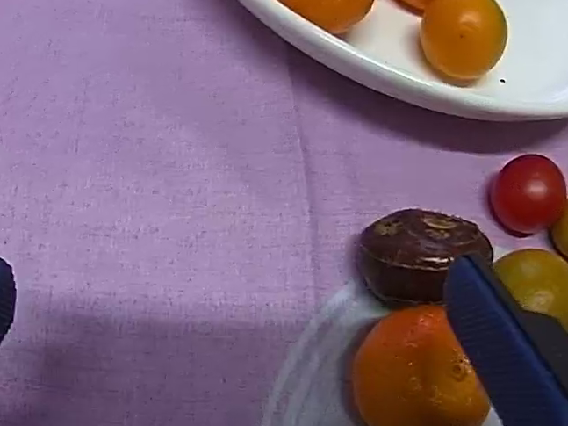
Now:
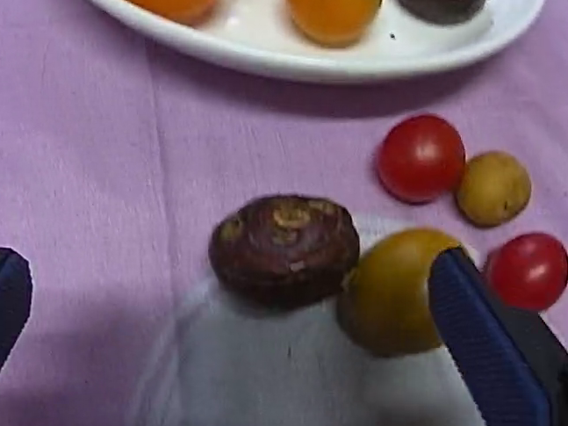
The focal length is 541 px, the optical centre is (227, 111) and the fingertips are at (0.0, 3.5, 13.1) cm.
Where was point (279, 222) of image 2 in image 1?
[430, 225]
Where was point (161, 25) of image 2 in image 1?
[319, 36]
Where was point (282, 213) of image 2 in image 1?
[430, 220]
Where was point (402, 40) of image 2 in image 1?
[511, 85]
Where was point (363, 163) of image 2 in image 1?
[477, 193]
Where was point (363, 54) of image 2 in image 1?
[482, 93]
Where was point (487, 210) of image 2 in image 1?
out of view
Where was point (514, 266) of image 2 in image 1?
out of view
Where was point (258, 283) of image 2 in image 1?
[409, 279]
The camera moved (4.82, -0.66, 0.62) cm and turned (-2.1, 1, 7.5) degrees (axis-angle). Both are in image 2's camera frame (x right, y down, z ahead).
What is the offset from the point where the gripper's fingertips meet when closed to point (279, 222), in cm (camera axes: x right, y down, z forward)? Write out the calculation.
Same point in image 1: (430, 225)
Lens distortion: too large to triangulate
Depth ≈ 14.5 cm
Right of the camera = (x - centre x) · depth / focal length = (279 - 227) · 14.5 / 541 = 1.4 cm
Down from the camera = (y - centre y) · depth / focal length = (222 - 111) · 14.5 / 541 = 3.0 cm
From the fingertips = (right, down, depth) - fingertips = (1.4, 3.0, 14.5) - (0.0, 3.5, 13.1) = (1.4, -0.5, 1.4) cm
Would closing now pinch that exact spot? maybe
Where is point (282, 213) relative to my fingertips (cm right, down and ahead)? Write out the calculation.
Same point in image 1: (430, 220)
Lens distortion: too large to triangulate
Depth ≈ 14.9 cm
Right of the camera = (x - centre x) · depth / focal length = (282 - 227) · 14.9 / 541 = 1.5 cm
Down from the camera = (y - centre y) · depth / focal length = (213 - 111) · 14.9 / 541 = 2.8 cm
From the fingertips = (right, down, depth) - fingertips = (1.5, 2.8, 14.9) - (0.0, 3.5, 13.1) = (1.5, -0.7, 1.8) cm
Would closing now pinch that exact spot? no
